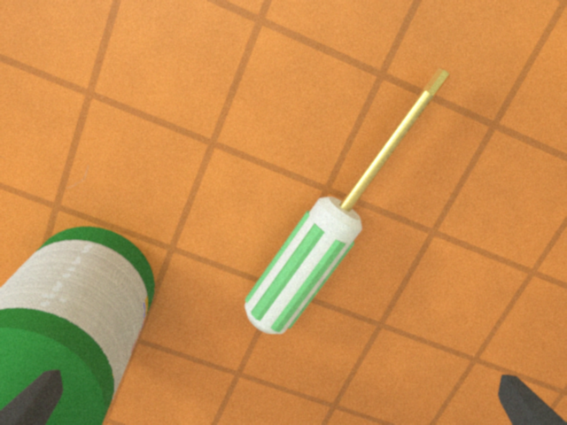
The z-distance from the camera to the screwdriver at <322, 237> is 21.5 centimetres.
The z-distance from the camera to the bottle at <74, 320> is 17.6 centimetres.
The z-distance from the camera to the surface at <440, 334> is 25.8 centimetres.
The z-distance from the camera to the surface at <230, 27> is 20.6 centimetres.
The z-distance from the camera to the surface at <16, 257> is 24.0 centimetres.
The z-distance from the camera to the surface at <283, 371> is 26.4 centimetres.
